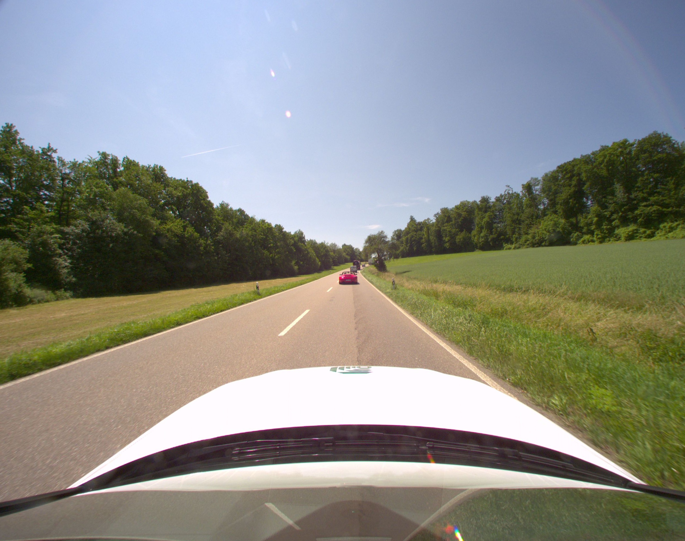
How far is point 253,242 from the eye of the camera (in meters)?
75.1

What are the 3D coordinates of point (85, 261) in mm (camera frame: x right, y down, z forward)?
(-37004, -970, 36265)

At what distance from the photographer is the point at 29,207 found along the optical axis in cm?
3618

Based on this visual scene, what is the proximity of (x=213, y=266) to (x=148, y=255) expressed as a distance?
13.3m

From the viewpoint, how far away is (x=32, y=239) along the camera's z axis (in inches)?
1187

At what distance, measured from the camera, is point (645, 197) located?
77.9 meters

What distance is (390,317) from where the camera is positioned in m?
8.19

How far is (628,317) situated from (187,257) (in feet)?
198

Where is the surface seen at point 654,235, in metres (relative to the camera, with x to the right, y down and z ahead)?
(90.06, -9.79, 75.23)

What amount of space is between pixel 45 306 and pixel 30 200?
26801 millimetres

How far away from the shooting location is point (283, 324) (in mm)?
7239

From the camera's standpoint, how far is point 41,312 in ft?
62.6

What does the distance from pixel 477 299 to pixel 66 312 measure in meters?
25.9

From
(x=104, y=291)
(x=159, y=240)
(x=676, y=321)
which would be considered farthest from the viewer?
(x=159, y=240)

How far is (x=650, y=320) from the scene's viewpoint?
5109mm

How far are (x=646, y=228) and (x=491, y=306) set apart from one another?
108 metres

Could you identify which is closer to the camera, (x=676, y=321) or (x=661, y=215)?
(x=676, y=321)

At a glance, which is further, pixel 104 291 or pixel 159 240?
pixel 159 240

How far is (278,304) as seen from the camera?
11814mm

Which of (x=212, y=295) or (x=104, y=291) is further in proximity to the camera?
(x=104, y=291)

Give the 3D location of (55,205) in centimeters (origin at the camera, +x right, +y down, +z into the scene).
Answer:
(-4961, -1056, 4352)

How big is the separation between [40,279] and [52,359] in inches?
1597

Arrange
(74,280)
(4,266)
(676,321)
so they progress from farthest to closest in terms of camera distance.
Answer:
1. (74,280)
2. (4,266)
3. (676,321)
